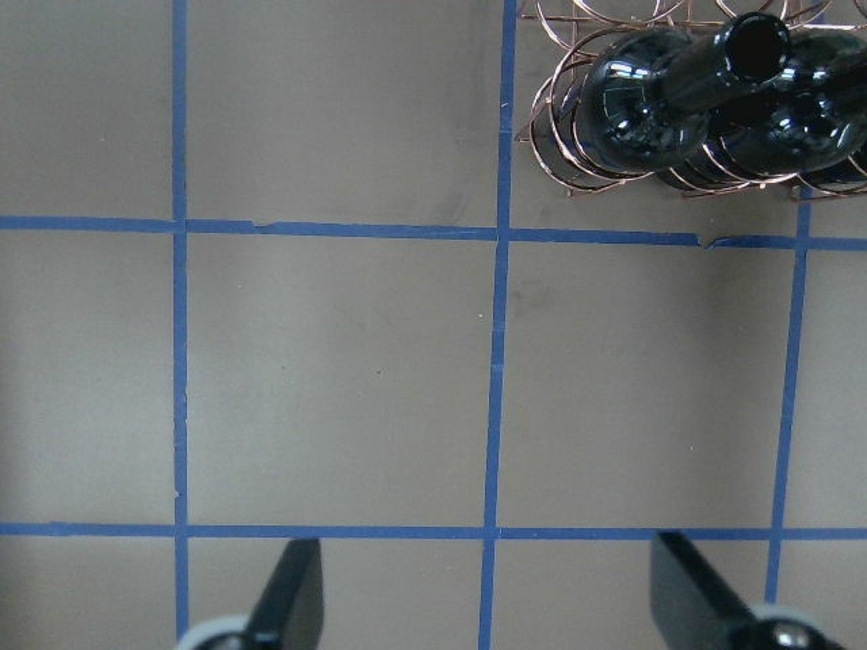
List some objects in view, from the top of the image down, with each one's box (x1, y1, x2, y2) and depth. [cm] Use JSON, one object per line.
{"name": "dark glass bottle", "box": [573, 12, 790, 173], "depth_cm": 29.6}
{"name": "dark glass bottle", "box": [660, 30, 867, 190], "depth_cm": 30.8}

